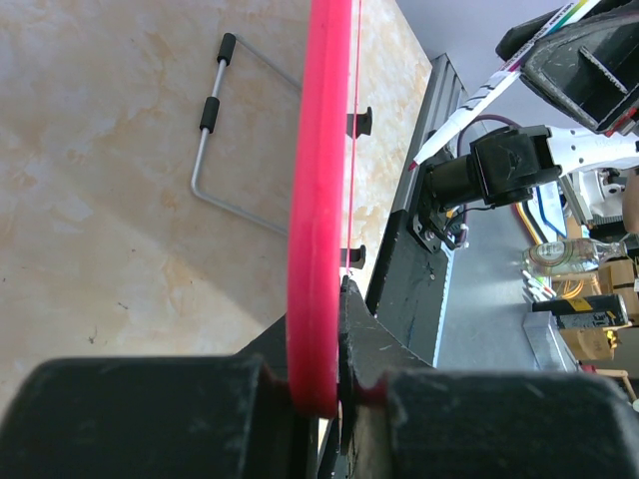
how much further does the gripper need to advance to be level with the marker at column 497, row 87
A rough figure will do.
0.11 m.
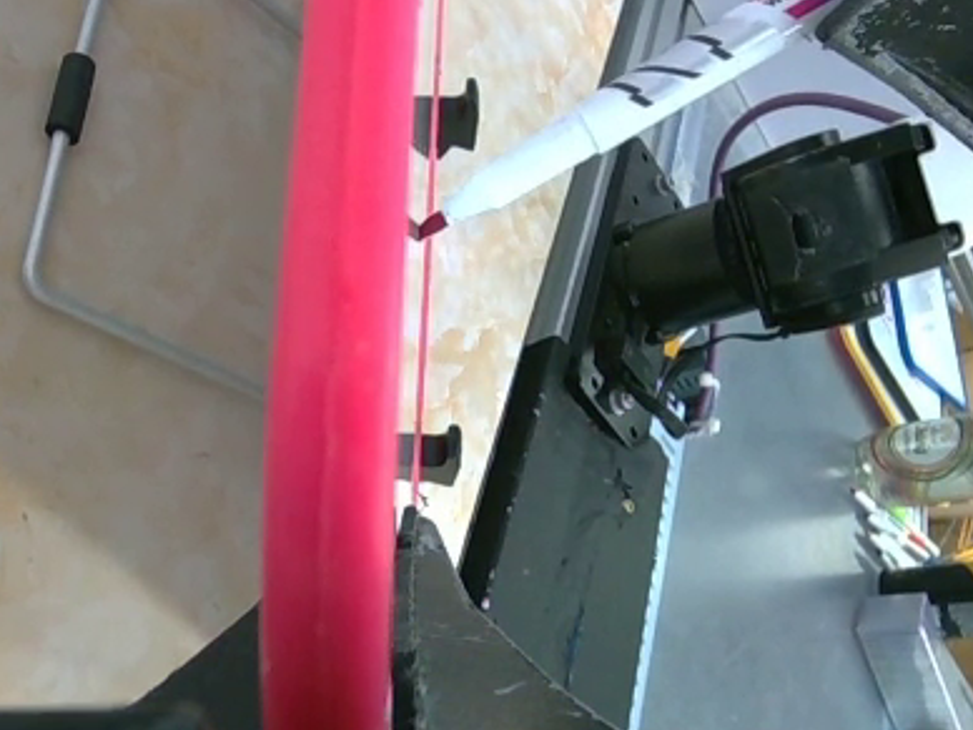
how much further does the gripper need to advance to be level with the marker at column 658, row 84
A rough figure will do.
0.07 m.
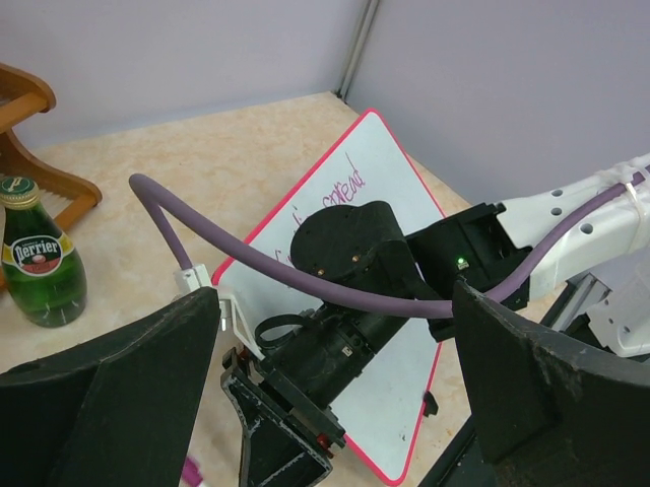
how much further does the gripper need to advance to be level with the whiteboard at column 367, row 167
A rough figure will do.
0.34 m.
